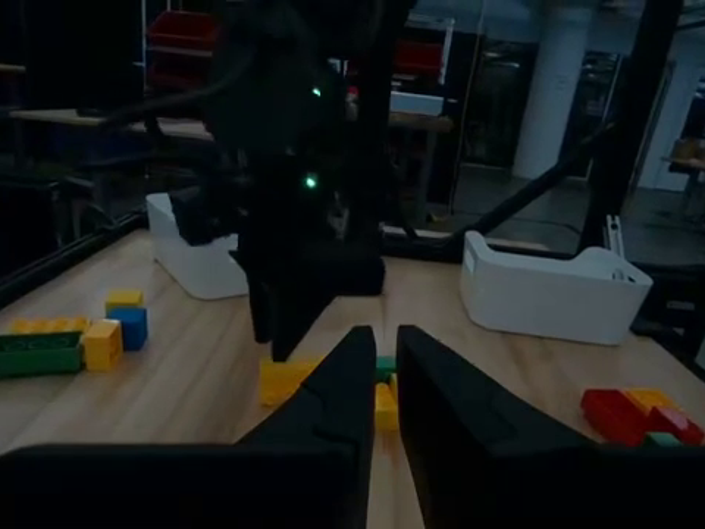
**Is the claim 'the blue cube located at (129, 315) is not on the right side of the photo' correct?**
yes

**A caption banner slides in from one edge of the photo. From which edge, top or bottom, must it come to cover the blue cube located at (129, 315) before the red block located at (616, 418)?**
top

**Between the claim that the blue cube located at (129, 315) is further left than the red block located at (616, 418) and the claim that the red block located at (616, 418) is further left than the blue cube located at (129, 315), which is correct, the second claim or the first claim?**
the first claim

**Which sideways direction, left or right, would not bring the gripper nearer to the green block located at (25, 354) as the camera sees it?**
right

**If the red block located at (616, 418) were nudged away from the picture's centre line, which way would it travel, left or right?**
right

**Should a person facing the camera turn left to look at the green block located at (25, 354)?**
no

